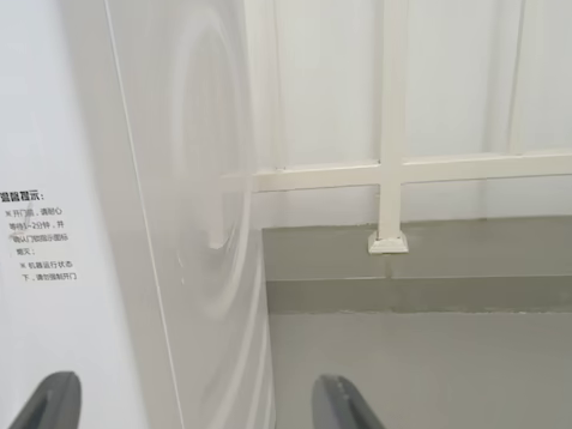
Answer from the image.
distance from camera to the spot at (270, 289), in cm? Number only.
117.1
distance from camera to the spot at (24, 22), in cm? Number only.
23.9
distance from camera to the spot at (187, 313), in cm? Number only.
39.2
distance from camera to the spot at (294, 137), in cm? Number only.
123.1
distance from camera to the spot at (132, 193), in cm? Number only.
30.2
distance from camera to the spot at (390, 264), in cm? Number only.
119.0
